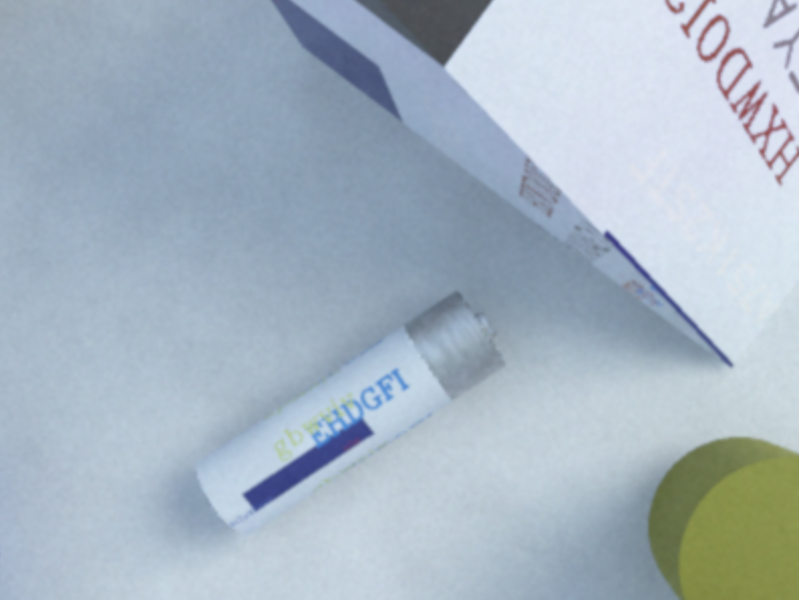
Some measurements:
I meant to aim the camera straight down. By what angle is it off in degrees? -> 6
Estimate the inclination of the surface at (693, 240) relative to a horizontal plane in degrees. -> 49
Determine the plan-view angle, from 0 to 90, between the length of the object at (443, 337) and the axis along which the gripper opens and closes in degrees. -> 34
